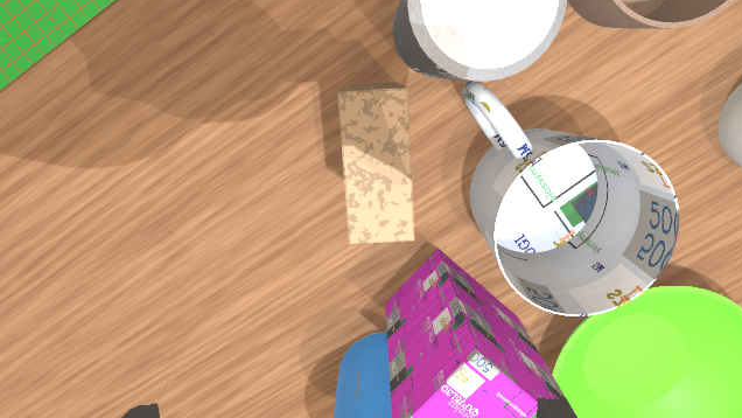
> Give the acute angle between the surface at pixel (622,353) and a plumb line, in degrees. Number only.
90
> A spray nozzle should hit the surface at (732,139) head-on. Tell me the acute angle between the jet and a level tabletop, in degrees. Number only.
10
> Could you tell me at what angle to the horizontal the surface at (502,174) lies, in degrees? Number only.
88
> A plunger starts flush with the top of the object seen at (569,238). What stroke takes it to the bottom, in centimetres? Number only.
7.9
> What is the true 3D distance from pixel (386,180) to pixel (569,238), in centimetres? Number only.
17.0
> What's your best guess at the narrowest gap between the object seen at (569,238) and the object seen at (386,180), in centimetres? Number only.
3.2
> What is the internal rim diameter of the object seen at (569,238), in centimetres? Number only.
8.4
